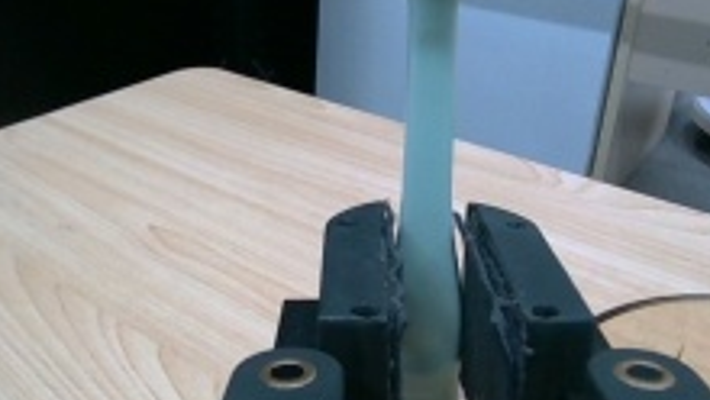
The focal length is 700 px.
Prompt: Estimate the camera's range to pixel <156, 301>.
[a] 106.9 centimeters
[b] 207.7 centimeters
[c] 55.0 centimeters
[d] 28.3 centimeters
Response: [d]

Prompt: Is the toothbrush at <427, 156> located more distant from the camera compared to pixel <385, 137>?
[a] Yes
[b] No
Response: [b]

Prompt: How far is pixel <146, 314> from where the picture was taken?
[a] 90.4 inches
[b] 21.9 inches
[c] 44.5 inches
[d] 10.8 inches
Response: [d]

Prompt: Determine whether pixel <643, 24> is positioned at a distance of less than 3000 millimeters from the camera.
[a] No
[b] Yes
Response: [b]

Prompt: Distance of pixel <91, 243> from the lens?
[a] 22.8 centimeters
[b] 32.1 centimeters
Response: [b]

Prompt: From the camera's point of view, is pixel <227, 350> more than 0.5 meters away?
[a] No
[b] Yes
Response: [a]

